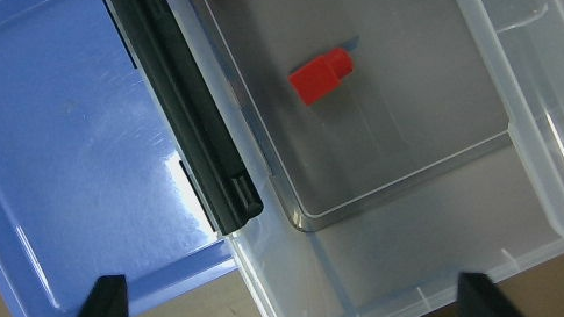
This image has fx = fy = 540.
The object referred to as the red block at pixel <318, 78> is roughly 59 mm long.
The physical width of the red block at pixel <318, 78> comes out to 32 mm.
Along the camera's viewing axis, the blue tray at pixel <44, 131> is 528 mm out.
